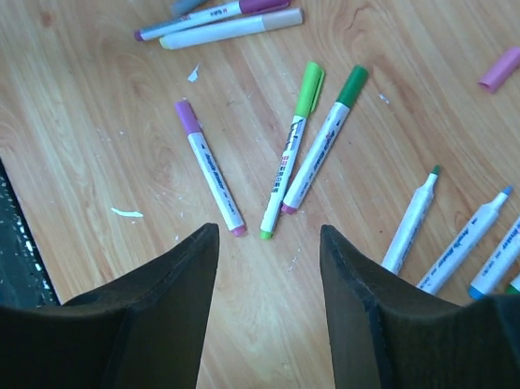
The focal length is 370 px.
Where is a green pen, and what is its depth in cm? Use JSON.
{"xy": [312, 81], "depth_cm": 27.5}
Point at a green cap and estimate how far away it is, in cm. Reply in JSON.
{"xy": [349, 93], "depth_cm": 26.9}
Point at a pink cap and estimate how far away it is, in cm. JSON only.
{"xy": [512, 58], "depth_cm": 24.1}
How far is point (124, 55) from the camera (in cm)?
33.0
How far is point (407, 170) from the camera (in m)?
0.27
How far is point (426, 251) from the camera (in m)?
0.27
